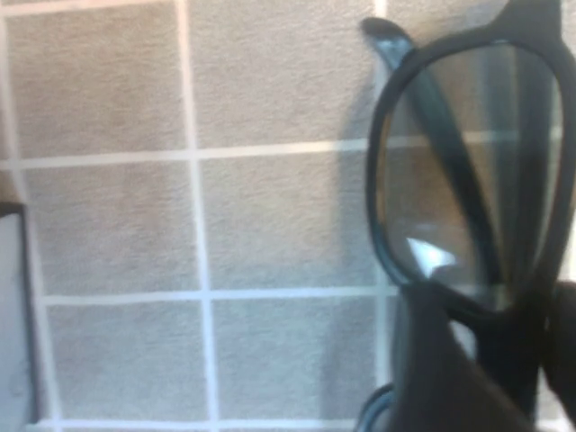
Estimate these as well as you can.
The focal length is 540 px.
- How much distance separates the camera from the surface at (407, 196), in m? Roughly is fine.
- ~0.14 metres
- Does the surface at (467, 105) fall at a range of less than 0.06 metres from the camera? True or false?
- False
- Tell me which of the surface at (440, 358) and the surface at (168, 218) sits nearer to the lens.
- The surface at (440, 358)
- Is the surface at (80, 148) less than 0.072 metres from the camera? True or false?
- False
- How far do you reckon the surface at (220, 251) is from the surface at (407, 196), in m? Roughly is fine.
- ~0.05 metres
